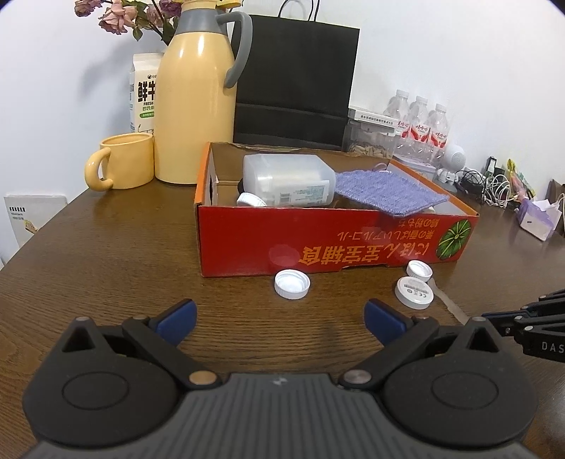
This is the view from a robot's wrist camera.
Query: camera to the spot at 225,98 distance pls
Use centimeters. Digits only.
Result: 36.0
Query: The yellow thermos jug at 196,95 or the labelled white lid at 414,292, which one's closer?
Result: labelled white lid
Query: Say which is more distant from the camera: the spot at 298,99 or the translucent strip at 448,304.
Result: spot at 298,99
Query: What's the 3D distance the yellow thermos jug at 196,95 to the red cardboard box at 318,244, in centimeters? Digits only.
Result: 28.6
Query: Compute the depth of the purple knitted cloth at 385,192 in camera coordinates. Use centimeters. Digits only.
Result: 24.6
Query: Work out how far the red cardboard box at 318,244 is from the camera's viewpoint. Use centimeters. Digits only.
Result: 22.6
